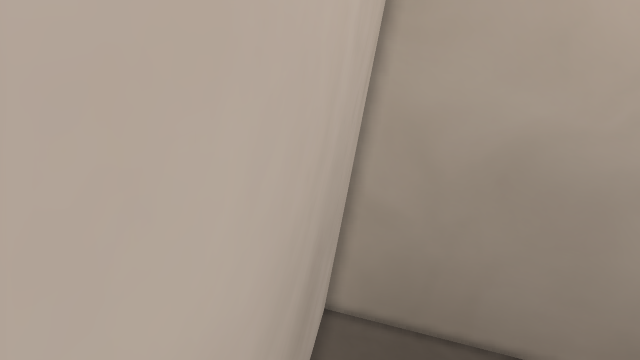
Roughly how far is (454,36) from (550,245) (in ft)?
1.916

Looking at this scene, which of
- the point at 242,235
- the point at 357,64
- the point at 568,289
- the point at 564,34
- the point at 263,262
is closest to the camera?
the point at 242,235

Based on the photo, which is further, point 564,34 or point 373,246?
point 373,246

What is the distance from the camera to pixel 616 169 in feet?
3.162

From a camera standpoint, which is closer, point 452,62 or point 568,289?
point 452,62

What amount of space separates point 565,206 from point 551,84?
30.6 cm

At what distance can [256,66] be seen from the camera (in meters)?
0.159

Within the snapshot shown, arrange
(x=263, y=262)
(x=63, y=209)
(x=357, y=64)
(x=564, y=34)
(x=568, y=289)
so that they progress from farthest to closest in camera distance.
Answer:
(x=568, y=289) > (x=564, y=34) > (x=357, y=64) > (x=263, y=262) > (x=63, y=209)

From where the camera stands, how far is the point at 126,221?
0.308 feet

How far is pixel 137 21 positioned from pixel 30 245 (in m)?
0.046

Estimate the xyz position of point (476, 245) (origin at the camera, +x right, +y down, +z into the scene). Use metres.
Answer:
(0.416, 0.174, 1.091)

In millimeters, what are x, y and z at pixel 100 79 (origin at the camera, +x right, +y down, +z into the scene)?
(-40, -18, 75)

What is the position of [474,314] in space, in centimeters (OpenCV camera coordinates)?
(43.7, 38.1, 116.1)

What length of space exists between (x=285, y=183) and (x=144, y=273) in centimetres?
15.9

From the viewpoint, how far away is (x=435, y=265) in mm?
1133

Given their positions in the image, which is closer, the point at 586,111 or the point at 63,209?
the point at 63,209

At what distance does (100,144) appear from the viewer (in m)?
0.079

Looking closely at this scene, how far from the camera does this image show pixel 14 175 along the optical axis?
62mm

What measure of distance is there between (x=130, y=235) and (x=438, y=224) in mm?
1063

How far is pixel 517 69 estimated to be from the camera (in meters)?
0.932

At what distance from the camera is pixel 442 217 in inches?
42.62

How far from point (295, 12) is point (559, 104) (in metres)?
0.935

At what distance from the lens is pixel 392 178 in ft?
3.519
